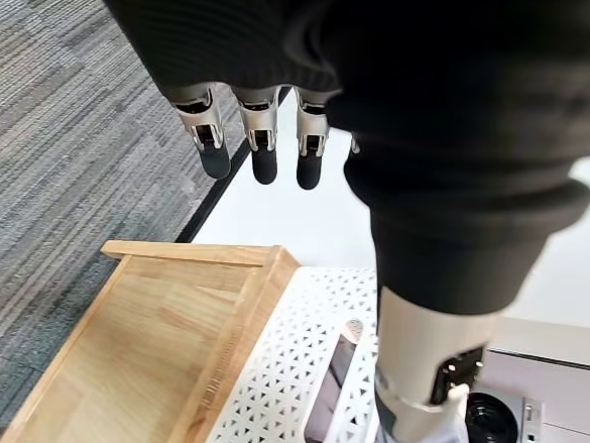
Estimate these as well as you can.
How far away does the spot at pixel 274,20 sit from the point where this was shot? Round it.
0.06 m
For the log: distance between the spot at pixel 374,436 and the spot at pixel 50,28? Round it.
0.73 m
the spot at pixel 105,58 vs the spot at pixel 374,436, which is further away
the spot at pixel 105,58
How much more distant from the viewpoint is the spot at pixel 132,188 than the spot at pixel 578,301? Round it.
0.26 m
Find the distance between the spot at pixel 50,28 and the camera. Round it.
0.55 m
